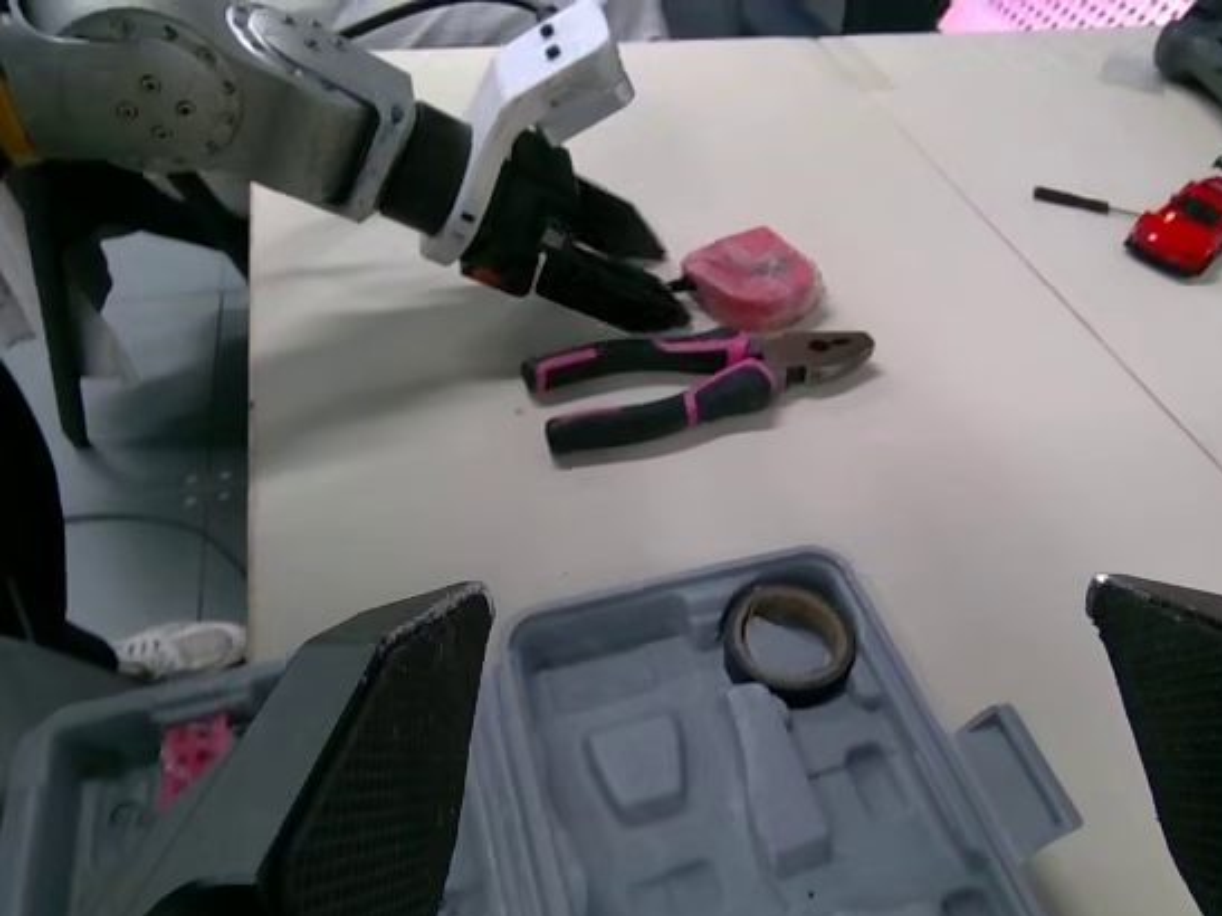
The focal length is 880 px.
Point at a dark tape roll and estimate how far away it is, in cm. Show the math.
Pixel: (776, 602)
Opposite edges: (724, 614), (849, 668)
Apparent size = sqrt((849 - 724)^2 + (668 - 614)^2) = 136 px
Real size: about 4.4 cm
Depth = focal length * real size / apparent size = 880 * 4.4 / 136 = 28.5 cm
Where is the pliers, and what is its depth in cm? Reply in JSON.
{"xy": [747, 369], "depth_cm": 37.4}
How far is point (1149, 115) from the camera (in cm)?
62.1
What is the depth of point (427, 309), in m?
0.408
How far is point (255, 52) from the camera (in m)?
0.304
